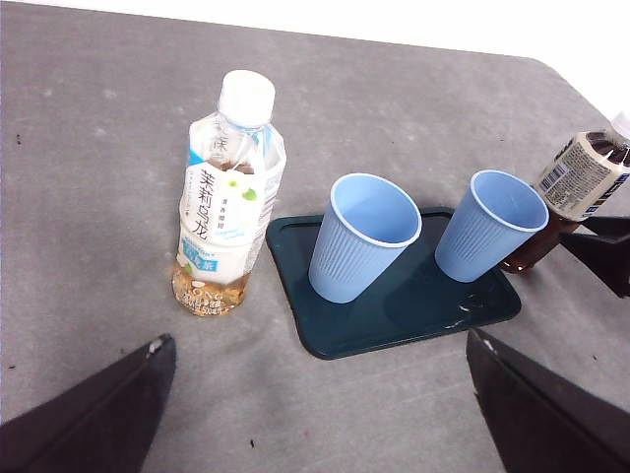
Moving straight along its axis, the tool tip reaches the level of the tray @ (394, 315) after 282 millimetres.
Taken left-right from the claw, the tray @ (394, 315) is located 70 millimetres to the right.
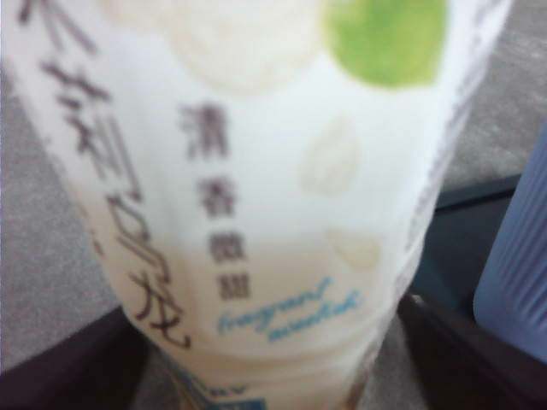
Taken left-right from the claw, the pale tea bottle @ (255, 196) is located 4 millimetres to the left.
